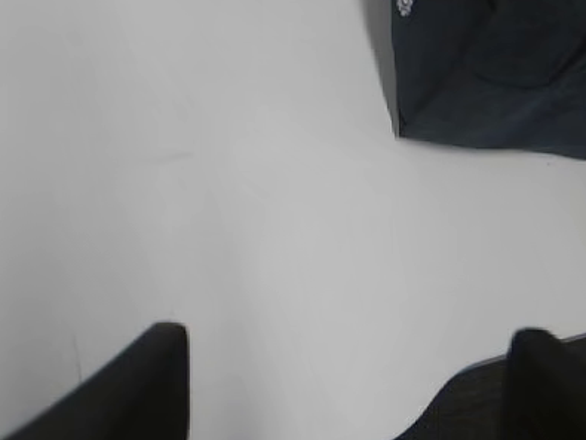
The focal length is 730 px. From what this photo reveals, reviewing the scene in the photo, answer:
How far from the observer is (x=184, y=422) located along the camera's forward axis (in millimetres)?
118

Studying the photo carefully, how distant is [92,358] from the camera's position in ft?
1.285

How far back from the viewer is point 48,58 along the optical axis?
1.526 feet

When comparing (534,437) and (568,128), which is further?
(568,128)

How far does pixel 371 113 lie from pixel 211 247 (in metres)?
0.132

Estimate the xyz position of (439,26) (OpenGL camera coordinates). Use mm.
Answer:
(77, 101, -372)

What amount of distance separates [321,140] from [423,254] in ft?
0.310

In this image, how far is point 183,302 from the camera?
40.4 cm

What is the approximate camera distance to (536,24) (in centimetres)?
32.0

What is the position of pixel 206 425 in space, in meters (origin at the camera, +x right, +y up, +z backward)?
(-0.043, -0.103, -0.380)

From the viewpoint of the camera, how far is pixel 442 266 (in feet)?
1.363

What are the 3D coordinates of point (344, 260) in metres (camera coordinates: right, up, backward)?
(0.030, -0.023, -0.416)

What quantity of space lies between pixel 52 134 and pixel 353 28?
0.203 metres

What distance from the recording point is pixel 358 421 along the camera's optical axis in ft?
1.252

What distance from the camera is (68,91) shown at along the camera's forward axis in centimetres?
45.6

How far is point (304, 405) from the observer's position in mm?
385

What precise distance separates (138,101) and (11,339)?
155 millimetres

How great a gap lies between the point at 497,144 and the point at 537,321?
105 mm

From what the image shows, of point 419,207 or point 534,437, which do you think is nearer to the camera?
point 534,437

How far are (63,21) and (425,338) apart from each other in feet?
0.995
